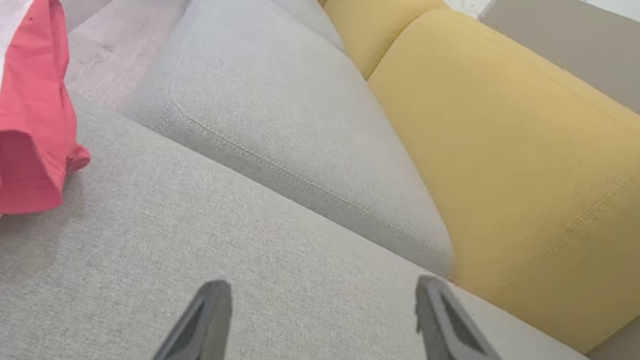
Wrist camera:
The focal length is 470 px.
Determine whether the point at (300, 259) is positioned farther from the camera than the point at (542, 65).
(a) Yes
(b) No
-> b
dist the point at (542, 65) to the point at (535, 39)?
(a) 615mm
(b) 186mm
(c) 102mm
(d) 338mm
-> a
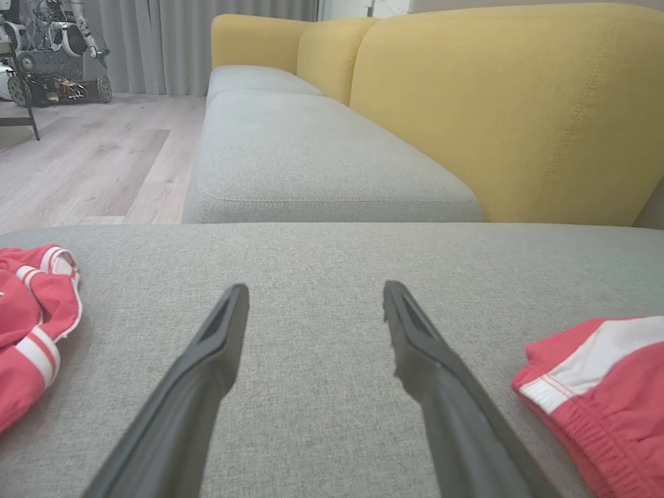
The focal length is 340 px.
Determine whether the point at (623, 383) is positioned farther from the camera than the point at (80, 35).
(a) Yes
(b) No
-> b
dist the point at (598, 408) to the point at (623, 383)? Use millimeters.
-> 20mm
